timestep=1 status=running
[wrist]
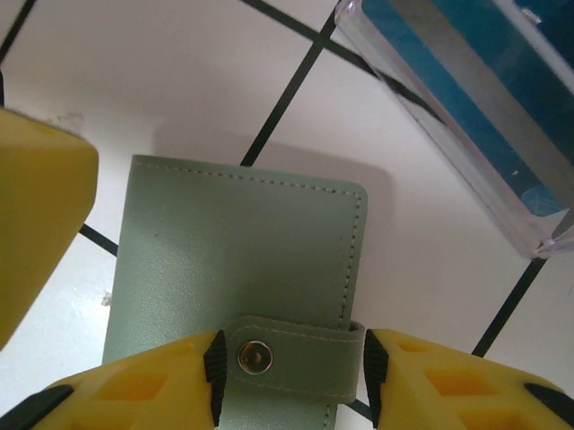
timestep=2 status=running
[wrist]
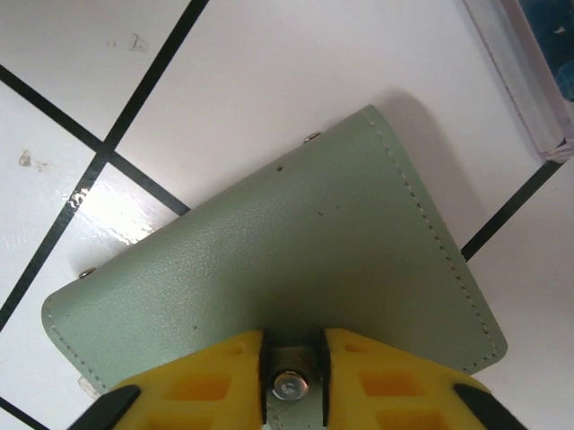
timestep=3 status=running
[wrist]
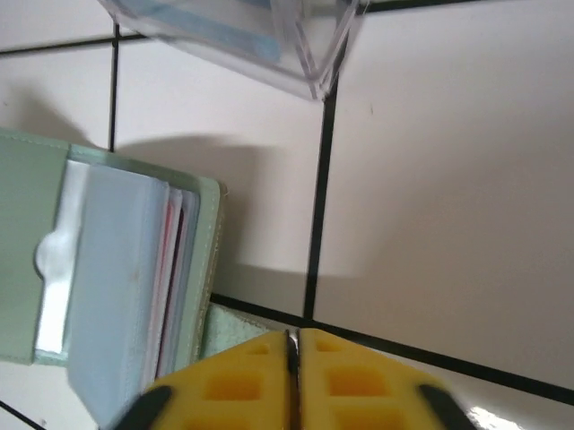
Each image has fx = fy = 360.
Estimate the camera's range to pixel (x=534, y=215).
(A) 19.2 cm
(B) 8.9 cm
B
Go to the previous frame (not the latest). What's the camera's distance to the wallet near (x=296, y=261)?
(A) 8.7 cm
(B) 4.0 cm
A
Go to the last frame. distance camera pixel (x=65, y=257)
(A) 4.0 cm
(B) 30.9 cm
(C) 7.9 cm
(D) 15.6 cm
D
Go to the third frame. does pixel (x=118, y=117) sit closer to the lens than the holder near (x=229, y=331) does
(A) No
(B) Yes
A
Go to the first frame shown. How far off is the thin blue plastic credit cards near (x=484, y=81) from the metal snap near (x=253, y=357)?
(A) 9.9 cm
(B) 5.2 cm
A
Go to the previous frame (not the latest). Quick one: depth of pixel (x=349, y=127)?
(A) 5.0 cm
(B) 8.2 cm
B
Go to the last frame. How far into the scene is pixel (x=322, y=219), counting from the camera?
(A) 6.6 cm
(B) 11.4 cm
B
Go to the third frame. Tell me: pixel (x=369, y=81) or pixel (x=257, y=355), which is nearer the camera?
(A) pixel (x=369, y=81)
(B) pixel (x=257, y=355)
B
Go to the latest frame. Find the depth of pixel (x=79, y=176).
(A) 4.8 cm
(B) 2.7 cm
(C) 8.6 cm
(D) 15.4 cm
D
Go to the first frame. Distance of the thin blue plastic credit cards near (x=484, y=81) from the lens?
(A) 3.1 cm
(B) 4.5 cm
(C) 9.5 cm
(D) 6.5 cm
C
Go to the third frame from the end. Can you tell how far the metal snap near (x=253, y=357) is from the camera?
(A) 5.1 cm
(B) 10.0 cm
B
